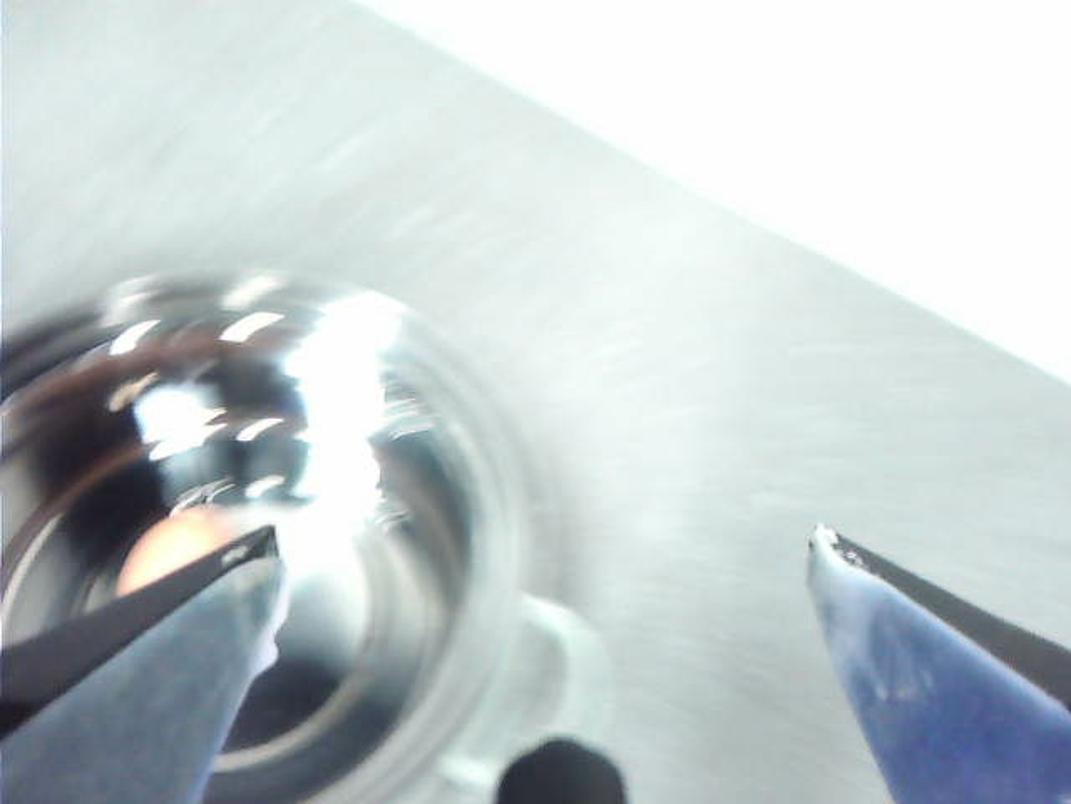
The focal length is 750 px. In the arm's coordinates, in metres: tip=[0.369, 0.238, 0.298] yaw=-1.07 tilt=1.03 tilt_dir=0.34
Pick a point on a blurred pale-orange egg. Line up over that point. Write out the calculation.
Blurred pale-orange egg: at (176, 550)
Going straight down, the gripper lands at: (422, 736)
Gap right in the image ≈ -0.101 m
Gap up in the image ≈ 0.074 m
Image right, in the arm's axes = (cos(yaw), sin(yaw)) = (cos(-1.07), sin(-1.07)) = (0.480, -0.877)
Image up, in the arm's axes = (-sin(yaw), cos(yaw)) = (0.877, 0.480)
Move = gap right × image right + gap up × image up = -0.101 × (0.480, -0.877) + 0.074 × (0.877, 0.480) = (0.016, 0.124) m
Goal = tip + move = (0.369, 0.238) + (0.016, 0.124) = (0.385, 0.362) m
Length of the move = √(0.016² + 0.124²) = 0.125 m
Already lined up (within 0.02 m)? 0.125 ≥ 0.02, so no
